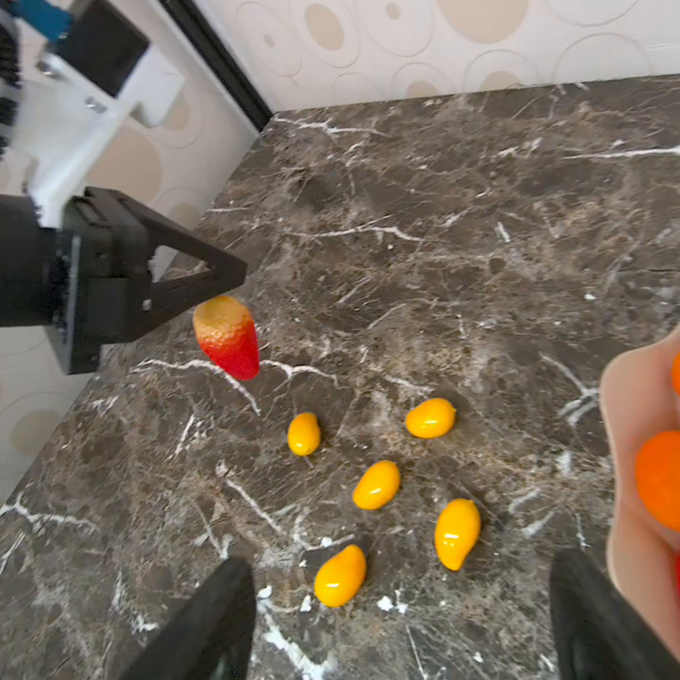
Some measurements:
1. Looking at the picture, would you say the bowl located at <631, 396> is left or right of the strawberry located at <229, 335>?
Right.
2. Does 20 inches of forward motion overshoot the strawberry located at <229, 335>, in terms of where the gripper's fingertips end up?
Yes.
